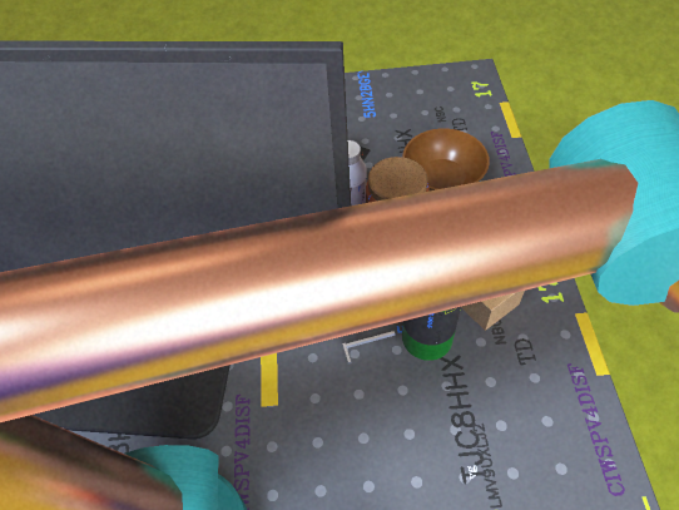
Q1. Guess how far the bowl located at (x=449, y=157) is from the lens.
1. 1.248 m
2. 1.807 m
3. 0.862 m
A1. 3

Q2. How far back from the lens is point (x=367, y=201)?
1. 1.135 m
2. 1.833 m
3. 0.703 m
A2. 3

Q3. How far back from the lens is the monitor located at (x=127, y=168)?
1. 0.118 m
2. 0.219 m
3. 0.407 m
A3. 3

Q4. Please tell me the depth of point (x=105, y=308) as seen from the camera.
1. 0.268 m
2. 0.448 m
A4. 1

